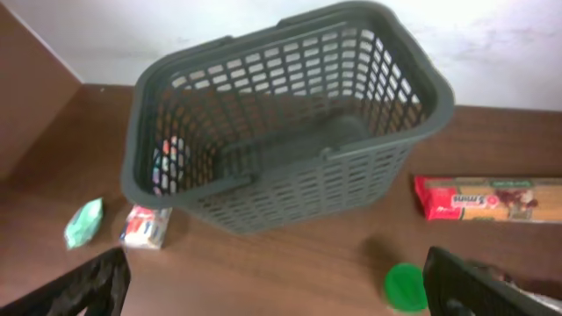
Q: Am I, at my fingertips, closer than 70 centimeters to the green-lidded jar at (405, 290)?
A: yep
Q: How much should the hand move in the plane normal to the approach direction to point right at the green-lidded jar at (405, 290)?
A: 18.2 centimeters right / 27.5 centimeters down
